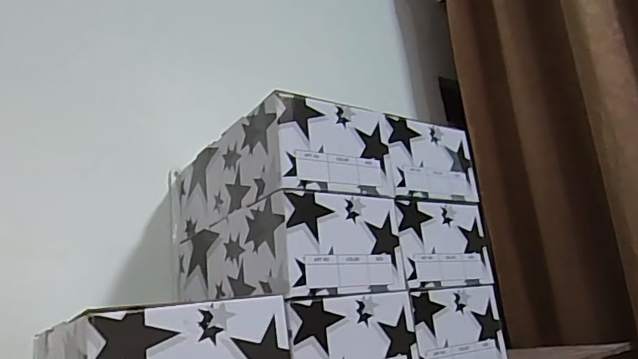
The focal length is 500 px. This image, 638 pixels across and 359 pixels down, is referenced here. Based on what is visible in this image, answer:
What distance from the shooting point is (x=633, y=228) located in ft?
2.26

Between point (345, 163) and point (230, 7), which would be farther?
point (230, 7)

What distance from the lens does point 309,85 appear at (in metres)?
1.07

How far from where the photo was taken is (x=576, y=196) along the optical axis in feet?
2.58

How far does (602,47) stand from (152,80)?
794 millimetres

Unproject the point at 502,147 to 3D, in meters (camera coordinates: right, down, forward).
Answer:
(0.340, -0.060, 0.916)

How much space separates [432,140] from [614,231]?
324mm

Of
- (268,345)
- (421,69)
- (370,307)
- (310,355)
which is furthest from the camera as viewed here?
(421,69)

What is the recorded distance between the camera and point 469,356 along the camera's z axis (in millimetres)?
567

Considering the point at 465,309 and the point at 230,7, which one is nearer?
the point at 465,309

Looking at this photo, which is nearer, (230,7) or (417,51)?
(230,7)

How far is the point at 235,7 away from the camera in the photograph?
102.1 centimetres

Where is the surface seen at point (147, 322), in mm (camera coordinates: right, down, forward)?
(-117, 97, 348)

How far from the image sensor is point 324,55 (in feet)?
3.50

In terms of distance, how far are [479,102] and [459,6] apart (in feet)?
0.66

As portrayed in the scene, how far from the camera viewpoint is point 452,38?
99.2 centimetres

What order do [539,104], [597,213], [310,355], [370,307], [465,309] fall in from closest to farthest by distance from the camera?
[310,355], [370,307], [465,309], [597,213], [539,104]

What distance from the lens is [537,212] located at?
0.87 meters

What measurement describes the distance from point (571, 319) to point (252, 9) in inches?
32.51

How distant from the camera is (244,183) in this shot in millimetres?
546

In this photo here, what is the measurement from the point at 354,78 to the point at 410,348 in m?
0.68

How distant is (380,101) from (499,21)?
0.28 metres

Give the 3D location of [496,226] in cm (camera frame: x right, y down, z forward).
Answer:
(33.1, 8.8, 92.3)
